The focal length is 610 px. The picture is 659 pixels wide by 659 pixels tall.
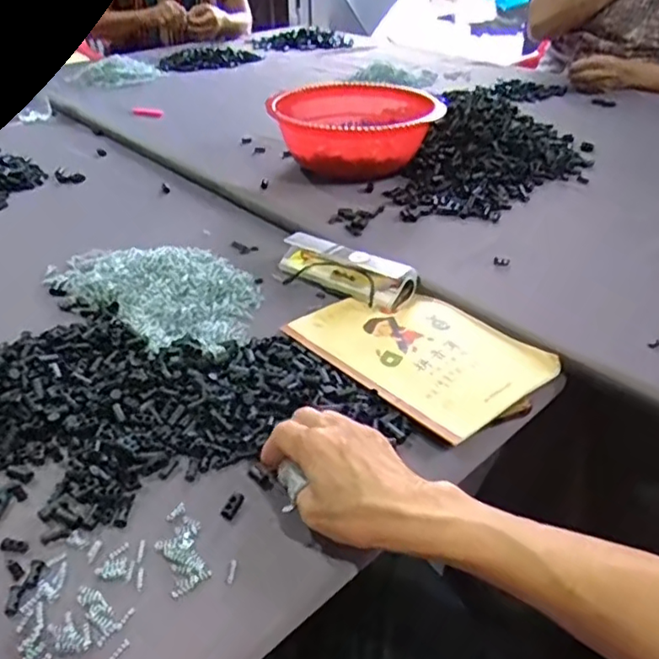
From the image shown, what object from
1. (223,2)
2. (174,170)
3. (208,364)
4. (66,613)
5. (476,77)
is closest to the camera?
(66,613)

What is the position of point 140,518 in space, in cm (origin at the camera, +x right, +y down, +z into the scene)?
(-12.8, 12.8, 41.1)

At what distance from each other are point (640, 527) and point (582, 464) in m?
0.072

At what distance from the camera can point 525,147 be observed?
879 mm

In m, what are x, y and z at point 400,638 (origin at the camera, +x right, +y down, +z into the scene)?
(0.054, 0.234, 0.462)

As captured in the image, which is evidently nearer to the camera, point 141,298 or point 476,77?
point 141,298

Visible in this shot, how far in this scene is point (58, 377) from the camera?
506 millimetres

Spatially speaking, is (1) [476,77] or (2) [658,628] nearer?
(2) [658,628]

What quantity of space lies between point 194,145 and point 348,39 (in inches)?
36.35

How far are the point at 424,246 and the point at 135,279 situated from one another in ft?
1.048

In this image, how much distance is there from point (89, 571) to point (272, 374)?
20.6 cm

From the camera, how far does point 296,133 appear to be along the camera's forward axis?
81.3 cm

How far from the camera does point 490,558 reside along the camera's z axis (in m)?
0.333

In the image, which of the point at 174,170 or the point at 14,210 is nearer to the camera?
the point at 14,210

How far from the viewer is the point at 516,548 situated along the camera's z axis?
1.078 feet

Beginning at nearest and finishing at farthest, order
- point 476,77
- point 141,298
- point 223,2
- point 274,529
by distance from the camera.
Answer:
1. point 274,529
2. point 141,298
3. point 476,77
4. point 223,2

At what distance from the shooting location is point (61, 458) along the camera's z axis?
1.516ft

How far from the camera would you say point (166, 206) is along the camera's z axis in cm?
85.8

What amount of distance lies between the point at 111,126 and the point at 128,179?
0.896ft

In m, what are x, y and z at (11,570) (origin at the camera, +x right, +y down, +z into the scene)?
(-0.196, 0.149, 0.376)

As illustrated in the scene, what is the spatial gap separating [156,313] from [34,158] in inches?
22.73

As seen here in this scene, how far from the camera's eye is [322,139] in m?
0.797

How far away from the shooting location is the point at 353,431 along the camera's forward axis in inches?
15.41
